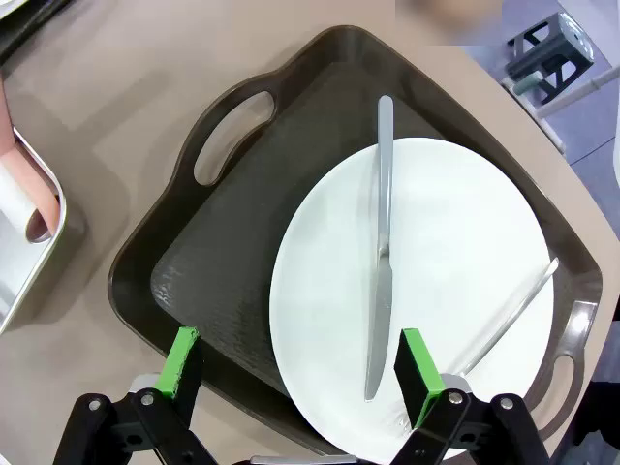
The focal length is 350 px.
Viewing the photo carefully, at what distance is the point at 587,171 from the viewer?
58.01 inches

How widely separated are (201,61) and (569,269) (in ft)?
1.352

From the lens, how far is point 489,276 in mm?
265

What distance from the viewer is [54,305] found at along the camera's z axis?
0.682 ft

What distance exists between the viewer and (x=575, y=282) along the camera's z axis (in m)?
0.306

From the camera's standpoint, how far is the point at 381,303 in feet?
0.795

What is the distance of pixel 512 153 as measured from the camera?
12.05 inches

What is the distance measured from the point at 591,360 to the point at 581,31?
5.733 ft

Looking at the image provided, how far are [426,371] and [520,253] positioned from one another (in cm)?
22.4

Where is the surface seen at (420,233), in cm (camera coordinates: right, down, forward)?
(8.2, -0.4, 25.5)

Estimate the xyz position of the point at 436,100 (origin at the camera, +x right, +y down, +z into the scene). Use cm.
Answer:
(10.7, -11.9, 27.3)

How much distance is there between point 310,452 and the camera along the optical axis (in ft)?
0.768

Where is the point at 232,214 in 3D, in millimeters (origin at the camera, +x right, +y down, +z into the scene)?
(-55, -17, 243)

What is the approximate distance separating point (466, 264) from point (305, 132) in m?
0.164

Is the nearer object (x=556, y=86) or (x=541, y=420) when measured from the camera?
(x=541, y=420)

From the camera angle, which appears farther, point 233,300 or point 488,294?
point 488,294

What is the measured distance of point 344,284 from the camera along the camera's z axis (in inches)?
9.30

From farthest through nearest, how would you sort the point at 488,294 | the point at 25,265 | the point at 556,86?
the point at 556,86
the point at 488,294
the point at 25,265

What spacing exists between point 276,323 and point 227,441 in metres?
0.103

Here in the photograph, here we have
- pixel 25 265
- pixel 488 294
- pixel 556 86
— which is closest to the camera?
pixel 25 265

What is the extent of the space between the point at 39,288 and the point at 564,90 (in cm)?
215.1

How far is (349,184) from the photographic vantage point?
0.240 metres

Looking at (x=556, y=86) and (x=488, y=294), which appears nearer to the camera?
(x=488, y=294)
